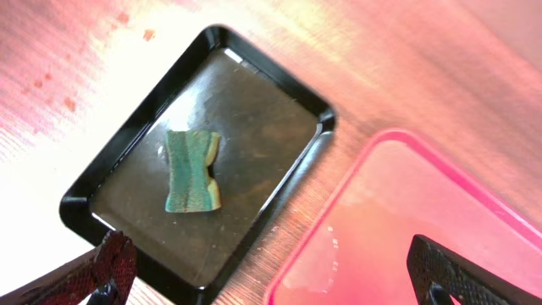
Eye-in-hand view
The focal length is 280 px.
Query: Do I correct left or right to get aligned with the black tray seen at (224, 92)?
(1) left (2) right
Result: (1)
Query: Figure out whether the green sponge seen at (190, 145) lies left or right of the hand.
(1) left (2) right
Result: (1)
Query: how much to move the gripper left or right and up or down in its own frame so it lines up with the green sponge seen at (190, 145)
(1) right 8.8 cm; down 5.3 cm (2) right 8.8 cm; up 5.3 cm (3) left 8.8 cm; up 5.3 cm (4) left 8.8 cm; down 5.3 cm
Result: (4)
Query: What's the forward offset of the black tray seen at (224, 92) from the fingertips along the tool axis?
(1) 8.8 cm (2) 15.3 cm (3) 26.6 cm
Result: (3)
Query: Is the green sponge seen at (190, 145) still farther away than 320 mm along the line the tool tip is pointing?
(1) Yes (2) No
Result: (2)
